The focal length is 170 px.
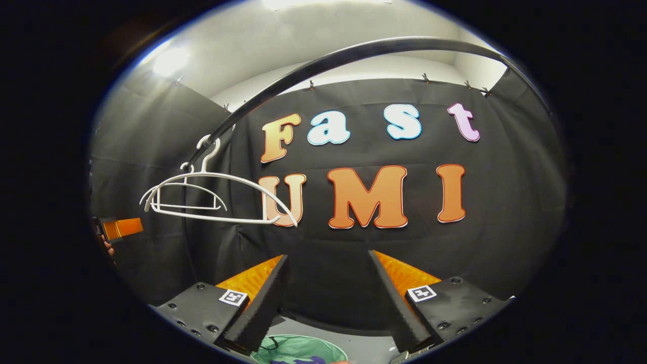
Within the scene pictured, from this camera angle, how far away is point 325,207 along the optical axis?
0.869 metres

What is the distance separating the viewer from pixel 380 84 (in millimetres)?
858

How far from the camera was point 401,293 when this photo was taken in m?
0.072

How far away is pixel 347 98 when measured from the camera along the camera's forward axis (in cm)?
91.6

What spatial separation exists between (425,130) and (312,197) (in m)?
0.785

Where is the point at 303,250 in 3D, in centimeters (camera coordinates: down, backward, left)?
(43.3, -88.4, 12.6)

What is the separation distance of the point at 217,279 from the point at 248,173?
94.0 cm

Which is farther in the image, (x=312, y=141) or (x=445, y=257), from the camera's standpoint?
(x=312, y=141)

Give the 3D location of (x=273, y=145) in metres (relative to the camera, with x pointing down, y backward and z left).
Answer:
(-0.318, -1.048, 0.357)

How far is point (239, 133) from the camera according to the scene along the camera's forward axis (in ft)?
3.919

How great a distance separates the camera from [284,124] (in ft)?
3.437

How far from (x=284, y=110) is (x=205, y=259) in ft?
4.403

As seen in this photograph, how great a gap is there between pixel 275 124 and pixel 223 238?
1.025 meters

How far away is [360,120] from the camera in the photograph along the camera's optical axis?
2.834 feet

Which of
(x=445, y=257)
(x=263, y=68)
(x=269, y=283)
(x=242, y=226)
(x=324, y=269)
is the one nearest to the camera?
(x=269, y=283)

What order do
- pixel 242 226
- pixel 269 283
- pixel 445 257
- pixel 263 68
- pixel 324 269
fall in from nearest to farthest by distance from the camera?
pixel 269 283 → pixel 445 257 → pixel 324 269 → pixel 242 226 → pixel 263 68

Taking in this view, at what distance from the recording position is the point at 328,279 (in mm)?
799

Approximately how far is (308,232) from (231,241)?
63.4cm

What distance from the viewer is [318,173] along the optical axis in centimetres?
90.5

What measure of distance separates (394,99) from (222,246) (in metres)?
1.615

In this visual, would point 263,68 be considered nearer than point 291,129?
No

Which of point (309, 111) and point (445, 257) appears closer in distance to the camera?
point (445, 257)

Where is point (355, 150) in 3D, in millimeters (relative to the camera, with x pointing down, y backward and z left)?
(-219, -851, -164)
